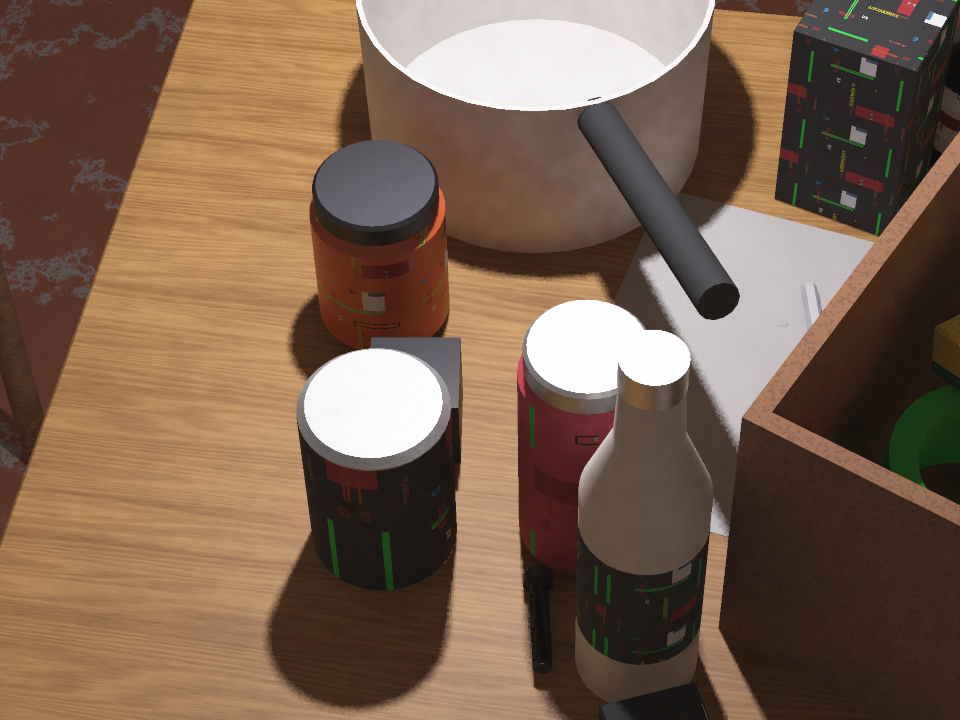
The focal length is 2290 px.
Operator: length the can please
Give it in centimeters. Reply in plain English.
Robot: Around 12.5 cm long.
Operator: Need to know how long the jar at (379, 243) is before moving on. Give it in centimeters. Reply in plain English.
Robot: Looks like 10.6 cm.
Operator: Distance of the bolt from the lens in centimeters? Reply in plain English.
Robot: Somewhere near 113.0 cm.
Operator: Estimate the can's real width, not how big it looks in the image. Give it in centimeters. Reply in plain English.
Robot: About 7.2 cm, judging by the image.
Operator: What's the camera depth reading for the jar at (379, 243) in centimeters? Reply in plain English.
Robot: Estimated at 118.3 cm.
